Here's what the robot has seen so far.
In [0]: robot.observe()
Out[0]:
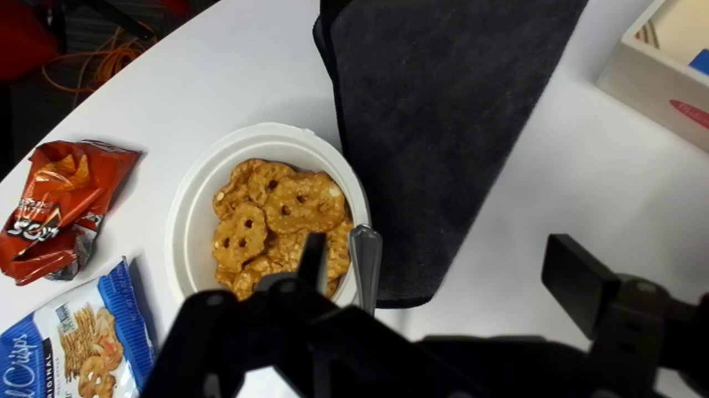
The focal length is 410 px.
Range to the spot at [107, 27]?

Around 158.6 cm.

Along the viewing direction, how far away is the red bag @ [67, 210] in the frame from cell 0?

Around 36.5 cm.

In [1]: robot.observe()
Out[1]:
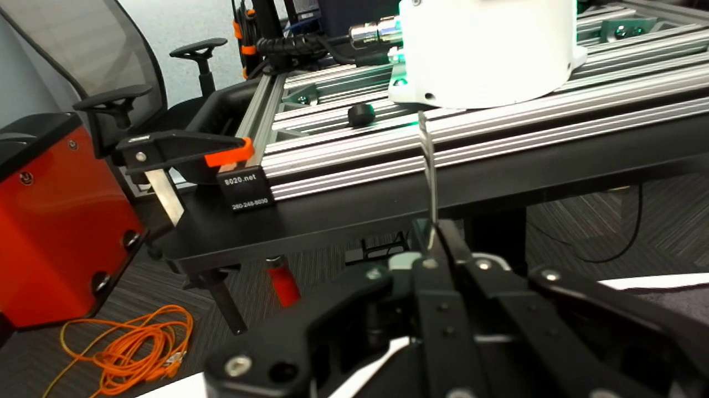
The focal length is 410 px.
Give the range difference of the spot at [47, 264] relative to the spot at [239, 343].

Around 136.7 cm.

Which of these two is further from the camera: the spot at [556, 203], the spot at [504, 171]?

The spot at [556, 203].

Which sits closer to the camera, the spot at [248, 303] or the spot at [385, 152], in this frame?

The spot at [385, 152].

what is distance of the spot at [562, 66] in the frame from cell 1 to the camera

Around 34.0 cm.

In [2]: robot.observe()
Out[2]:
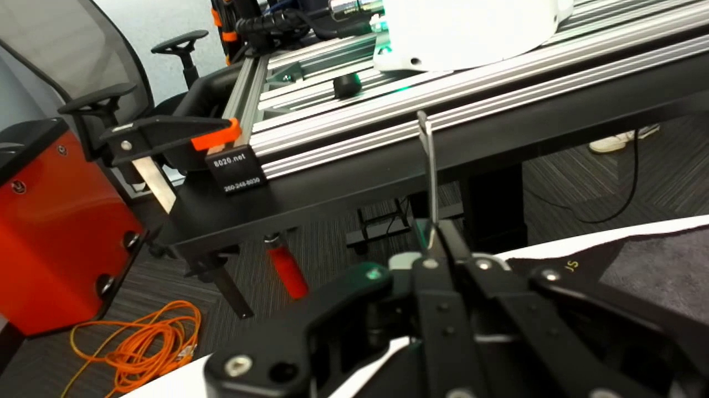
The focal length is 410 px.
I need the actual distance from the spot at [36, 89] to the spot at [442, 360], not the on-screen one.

Around 259.5 cm.

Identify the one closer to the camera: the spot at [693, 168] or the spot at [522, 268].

The spot at [522, 268].

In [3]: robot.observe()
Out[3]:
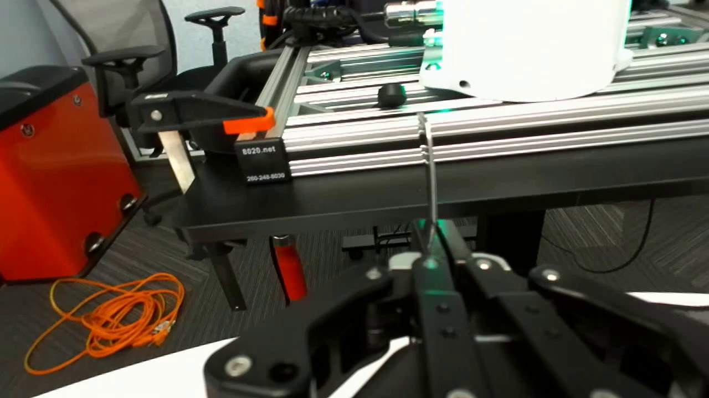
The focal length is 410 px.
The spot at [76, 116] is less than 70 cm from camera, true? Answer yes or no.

No.

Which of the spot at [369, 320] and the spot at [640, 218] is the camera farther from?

The spot at [640, 218].

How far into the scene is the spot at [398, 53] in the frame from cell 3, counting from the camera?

Around 47.1 cm.

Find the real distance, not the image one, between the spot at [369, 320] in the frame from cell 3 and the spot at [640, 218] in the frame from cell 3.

Around 173.6 cm.

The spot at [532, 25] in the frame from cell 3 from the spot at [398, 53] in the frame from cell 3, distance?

Around 20.0 cm.

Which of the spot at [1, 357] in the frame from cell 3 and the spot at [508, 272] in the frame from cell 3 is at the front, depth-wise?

The spot at [508, 272] in the frame from cell 3.

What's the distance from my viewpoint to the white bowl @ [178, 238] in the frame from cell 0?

Around 29.5 cm.

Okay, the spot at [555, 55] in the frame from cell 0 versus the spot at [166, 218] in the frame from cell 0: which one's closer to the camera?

The spot at [555, 55] in the frame from cell 0.

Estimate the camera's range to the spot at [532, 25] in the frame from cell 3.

Around 29.3 cm.

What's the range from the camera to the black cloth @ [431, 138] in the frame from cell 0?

Around 29.2 cm.

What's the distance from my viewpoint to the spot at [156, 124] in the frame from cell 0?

Around 39.3 cm.

